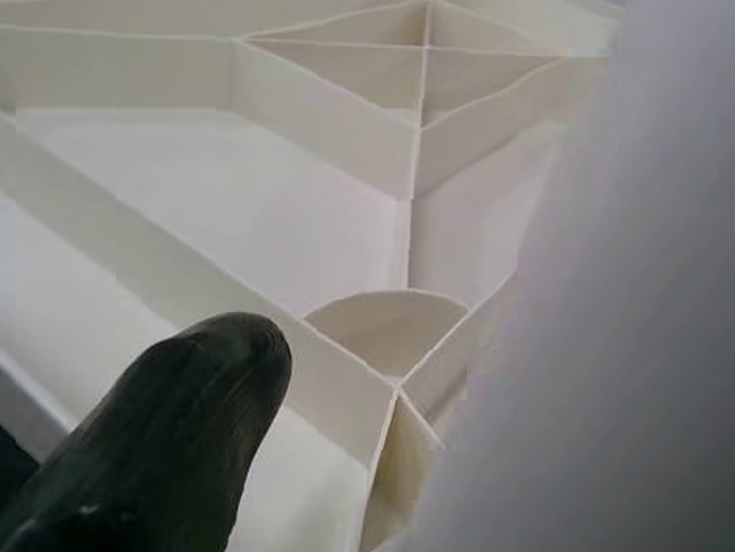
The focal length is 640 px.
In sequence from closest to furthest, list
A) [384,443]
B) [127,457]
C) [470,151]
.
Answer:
1. [127,457]
2. [384,443]
3. [470,151]

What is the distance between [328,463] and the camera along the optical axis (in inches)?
5.08

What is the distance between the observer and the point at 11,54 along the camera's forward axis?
241mm

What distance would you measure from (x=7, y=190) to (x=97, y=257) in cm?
4.2

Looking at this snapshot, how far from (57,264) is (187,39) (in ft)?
0.436

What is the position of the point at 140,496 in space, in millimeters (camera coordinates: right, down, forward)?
(-21, 20, 60)

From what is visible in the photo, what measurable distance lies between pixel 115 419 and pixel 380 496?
0.070m

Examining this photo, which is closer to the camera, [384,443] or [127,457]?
[127,457]

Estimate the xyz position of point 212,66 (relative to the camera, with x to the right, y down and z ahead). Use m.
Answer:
(-0.065, -0.088, 0.270)

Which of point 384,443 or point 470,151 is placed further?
point 470,151

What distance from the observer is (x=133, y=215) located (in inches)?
6.43

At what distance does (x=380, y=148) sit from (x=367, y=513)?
155 millimetres

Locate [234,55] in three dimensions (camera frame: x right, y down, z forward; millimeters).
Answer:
(-56, -93, 271)

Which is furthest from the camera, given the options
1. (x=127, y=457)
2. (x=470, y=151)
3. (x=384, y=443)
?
(x=470, y=151)

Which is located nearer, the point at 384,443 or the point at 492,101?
the point at 384,443

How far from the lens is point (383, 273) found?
19.9cm

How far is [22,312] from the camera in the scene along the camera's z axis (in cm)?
15.5

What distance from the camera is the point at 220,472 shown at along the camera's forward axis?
73mm

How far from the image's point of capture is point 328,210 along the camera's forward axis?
0.746ft

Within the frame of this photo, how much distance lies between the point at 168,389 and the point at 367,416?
0.061 metres

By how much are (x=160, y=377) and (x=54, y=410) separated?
60 millimetres

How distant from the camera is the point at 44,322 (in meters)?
0.153

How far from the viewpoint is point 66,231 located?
0.178 meters
